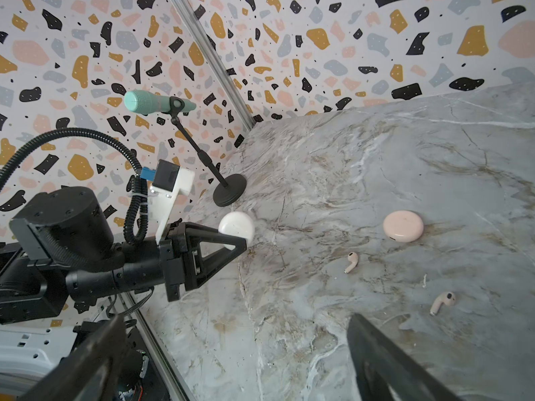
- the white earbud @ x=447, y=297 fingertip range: 31 cm
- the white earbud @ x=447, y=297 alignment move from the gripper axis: right by 25 cm, then down by 13 cm
